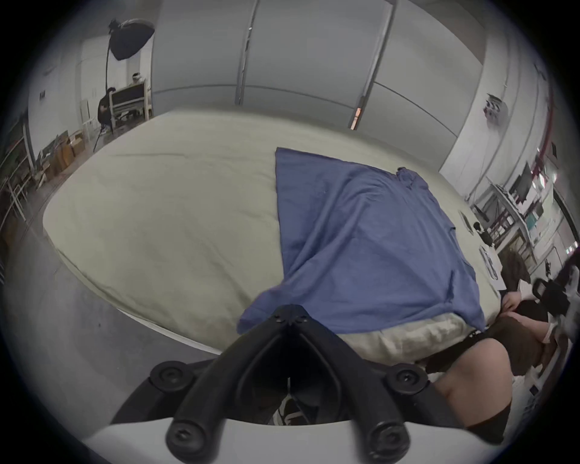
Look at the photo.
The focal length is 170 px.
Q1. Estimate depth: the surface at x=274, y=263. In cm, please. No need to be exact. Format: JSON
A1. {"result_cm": 23}

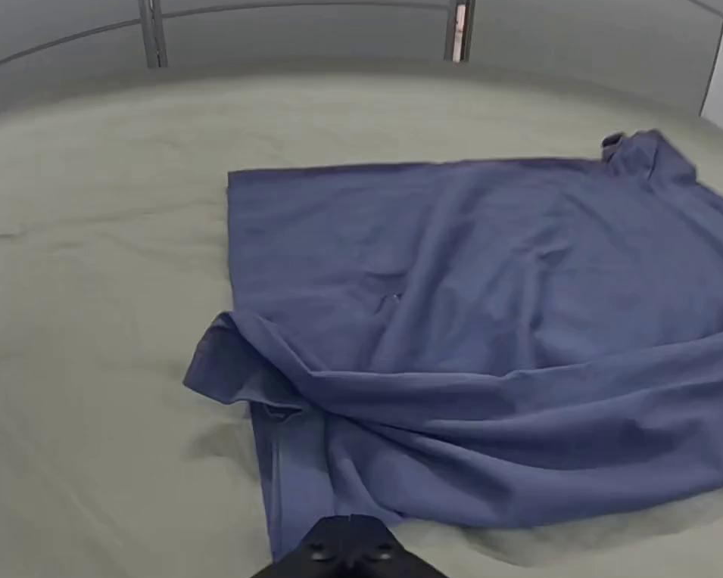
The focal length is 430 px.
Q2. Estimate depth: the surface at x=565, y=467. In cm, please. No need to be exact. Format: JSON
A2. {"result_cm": 19}

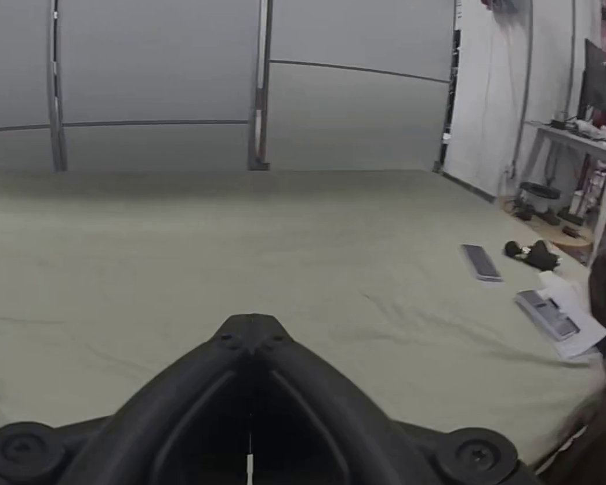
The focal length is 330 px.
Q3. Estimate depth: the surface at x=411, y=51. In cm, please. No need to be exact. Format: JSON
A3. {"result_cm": 160}

